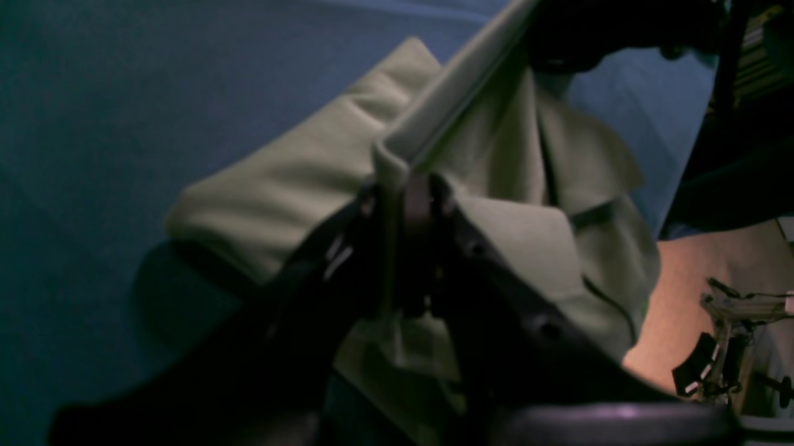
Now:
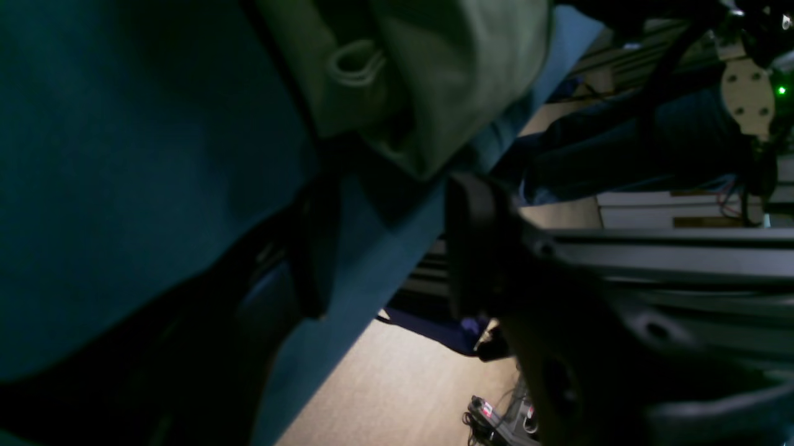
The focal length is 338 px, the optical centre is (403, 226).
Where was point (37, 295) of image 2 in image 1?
out of view
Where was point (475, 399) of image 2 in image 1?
out of view
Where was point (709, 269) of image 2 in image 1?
out of view
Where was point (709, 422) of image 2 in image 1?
on the gripper
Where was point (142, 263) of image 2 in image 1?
out of view
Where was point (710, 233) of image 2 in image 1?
out of view
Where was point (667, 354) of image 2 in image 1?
on the gripper
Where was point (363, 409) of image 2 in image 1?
out of view
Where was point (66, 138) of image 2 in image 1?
out of view
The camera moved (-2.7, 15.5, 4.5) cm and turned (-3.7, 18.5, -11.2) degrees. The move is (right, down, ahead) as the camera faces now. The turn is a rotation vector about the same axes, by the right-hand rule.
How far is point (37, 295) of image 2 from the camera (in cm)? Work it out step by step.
Same point in image 1: out of view, so can't triangulate
Depth ≈ 8.5 cm
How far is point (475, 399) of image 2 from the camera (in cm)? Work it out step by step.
Same point in image 1: out of view, so can't triangulate
Depth ≈ 153.7 cm
